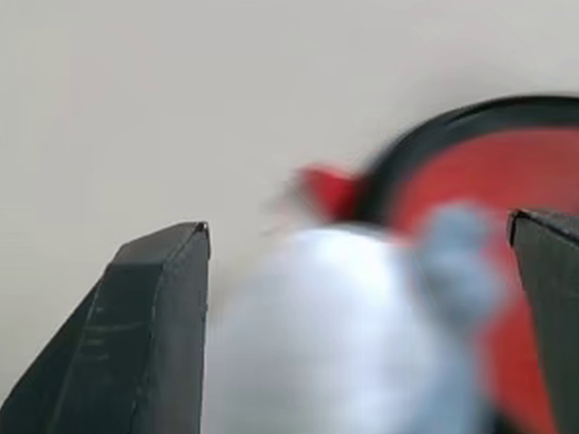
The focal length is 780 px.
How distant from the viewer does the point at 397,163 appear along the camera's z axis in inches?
10.01

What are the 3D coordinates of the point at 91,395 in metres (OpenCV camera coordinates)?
(-0.017, 0.015, 0.067)

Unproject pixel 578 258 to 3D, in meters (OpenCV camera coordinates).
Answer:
(0.032, 0.004, 0.086)

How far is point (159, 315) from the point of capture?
0.247ft

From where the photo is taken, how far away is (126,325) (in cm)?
7.3

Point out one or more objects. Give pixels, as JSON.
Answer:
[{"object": "blurred grey plush charm", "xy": [336, 397]}]

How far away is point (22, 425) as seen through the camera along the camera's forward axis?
0.213 ft

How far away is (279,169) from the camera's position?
26.7 centimetres

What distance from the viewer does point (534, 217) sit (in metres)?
0.104

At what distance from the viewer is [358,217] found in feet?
0.792

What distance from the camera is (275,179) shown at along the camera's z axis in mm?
264
